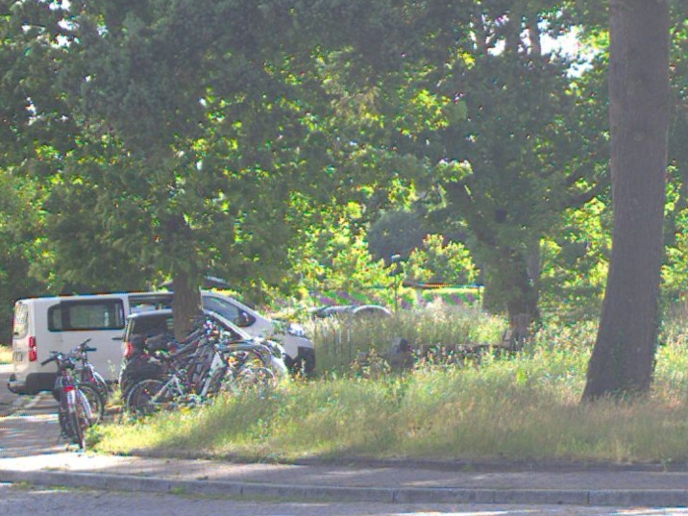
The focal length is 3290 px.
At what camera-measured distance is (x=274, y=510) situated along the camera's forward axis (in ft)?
79.1

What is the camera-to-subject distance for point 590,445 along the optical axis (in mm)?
27819

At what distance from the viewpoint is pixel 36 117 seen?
46739 mm

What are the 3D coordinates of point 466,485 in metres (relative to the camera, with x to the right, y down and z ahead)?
(0.98, 1.80, 26.15)

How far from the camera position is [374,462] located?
2897 cm

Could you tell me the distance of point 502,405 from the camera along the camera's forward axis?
32.4 meters

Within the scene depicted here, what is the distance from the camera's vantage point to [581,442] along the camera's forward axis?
28.3 metres

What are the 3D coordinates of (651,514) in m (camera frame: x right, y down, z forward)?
(2.10, 1.73, 22.38)

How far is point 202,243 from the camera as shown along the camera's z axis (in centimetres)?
4677

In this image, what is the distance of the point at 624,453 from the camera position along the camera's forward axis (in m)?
27.4

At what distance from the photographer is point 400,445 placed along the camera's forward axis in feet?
96.6
